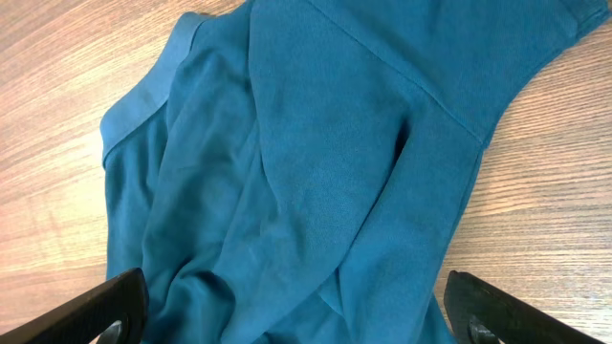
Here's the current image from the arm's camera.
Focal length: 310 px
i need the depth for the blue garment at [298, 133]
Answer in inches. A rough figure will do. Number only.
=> 10
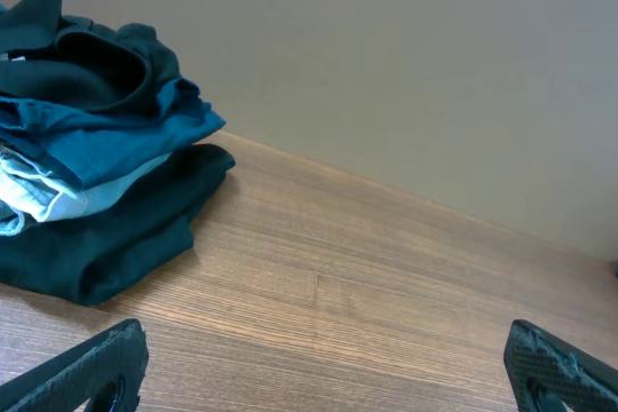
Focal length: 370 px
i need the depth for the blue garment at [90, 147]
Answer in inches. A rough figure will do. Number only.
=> 10
